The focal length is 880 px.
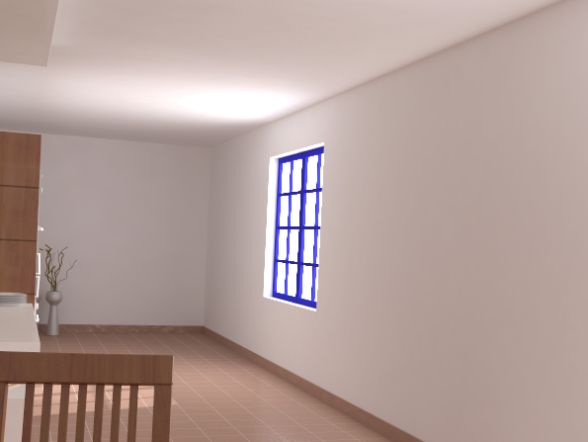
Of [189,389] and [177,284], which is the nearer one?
[189,389]

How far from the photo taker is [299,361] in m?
7.77

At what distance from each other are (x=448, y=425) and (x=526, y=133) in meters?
1.77

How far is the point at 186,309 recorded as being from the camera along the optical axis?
38.8 ft

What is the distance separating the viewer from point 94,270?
1150cm

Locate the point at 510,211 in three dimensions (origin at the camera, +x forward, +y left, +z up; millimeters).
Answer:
(4498, -1126, 52)

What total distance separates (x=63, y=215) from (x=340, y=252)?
5563mm

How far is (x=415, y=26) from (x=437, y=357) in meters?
1.93

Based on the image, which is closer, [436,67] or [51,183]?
[436,67]

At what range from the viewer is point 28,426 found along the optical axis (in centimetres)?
162

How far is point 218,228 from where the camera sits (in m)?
11.3

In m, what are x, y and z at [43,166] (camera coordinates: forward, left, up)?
(11.34, 3.13, 0.68)

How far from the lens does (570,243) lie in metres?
3.97

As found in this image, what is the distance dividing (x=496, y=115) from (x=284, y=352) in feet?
13.6

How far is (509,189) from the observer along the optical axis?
452cm

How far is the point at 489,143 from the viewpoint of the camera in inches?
187

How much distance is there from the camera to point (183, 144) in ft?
38.6

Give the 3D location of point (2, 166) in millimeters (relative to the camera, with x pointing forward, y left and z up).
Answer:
(6699, 2151, 397)

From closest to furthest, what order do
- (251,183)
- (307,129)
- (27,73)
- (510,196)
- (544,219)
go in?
(544,219), (510,196), (27,73), (307,129), (251,183)

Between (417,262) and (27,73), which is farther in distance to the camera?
(27,73)

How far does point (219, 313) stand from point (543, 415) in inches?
283

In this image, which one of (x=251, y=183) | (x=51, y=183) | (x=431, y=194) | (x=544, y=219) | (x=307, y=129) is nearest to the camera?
(x=544, y=219)

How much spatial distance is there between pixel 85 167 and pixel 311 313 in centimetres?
507
